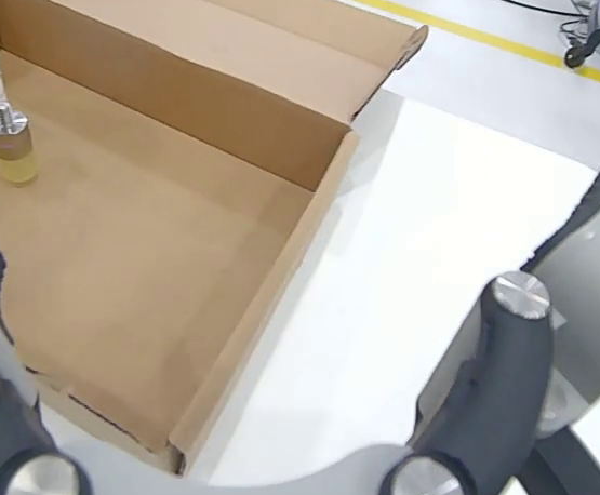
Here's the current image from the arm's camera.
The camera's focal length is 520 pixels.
How far from the surface at [304, 328] is the small brass-and-steel fitting at pixel [14, 149], in cm?
Answer:
I'd say 21.7 centimetres.
Give me the depth of the small brass-and-steel fitting at pixel [14, 149]. In cm, please.
Answer:
31.9 centimetres, roughly.
Check which of the surface at [413, 82] and the surface at [62, 166] is farther from the camera.
Answer:
The surface at [413, 82], I'd say.
Is the surface at [88, 293] out past 50 centimetres from the camera?
Answer:
No
